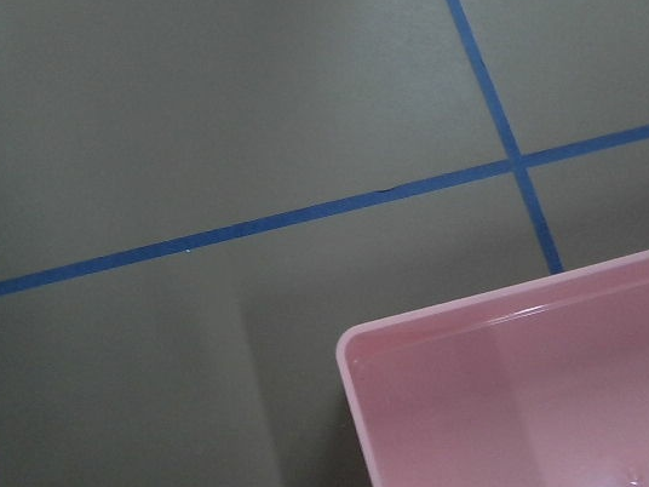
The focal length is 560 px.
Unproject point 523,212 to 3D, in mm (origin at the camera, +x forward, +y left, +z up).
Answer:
(404, -142, 22)

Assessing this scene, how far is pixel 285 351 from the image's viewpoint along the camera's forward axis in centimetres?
38.1

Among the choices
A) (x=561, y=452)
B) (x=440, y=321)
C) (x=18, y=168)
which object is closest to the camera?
(x=440, y=321)

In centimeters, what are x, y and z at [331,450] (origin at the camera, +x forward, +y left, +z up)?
(36.5, -0.4, -13.5)

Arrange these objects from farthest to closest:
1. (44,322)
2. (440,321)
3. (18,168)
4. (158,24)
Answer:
(158,24), (18,168), (44,322), (440,321)

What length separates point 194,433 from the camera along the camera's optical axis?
36.9 centimetres

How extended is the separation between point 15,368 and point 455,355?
0.299m

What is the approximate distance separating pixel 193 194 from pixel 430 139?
17.9cm

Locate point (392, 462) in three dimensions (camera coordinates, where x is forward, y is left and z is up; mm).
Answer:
(359, -44, -140)

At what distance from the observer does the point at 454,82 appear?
43.0 cm

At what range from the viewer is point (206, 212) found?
0.406 meters

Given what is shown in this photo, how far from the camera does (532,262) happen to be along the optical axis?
15.54 inches

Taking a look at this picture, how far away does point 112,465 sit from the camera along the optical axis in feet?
1.195

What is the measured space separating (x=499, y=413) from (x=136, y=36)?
387mm

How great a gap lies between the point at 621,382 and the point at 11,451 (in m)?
0.405

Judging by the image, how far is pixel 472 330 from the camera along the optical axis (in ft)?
1.242

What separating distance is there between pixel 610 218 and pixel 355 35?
234 millimetres

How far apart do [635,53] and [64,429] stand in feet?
1.625

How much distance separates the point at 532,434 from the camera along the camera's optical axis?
0.362m

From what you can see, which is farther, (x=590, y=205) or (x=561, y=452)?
(x=590, y=205)

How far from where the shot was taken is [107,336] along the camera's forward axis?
38.5cm

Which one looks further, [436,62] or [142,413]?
[436,62]

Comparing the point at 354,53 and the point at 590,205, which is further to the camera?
the point at 354,53
